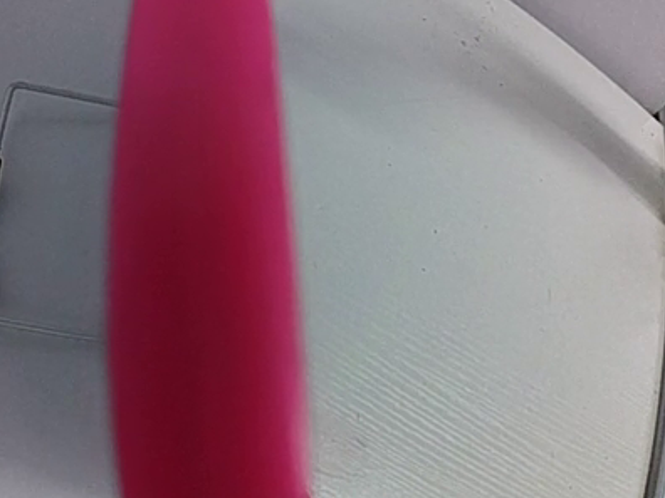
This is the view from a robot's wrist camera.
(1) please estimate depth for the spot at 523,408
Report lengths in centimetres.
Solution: It's about 37.6 cm away.
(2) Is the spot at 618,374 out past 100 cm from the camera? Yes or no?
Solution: No
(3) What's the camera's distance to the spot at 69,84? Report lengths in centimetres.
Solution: Around 34.1 cm.
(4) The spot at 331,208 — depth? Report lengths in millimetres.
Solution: Approximately 382 mm.
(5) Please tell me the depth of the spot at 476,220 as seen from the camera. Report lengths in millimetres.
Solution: Its depth is about 434 mm.
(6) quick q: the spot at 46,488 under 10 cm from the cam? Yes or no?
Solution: No
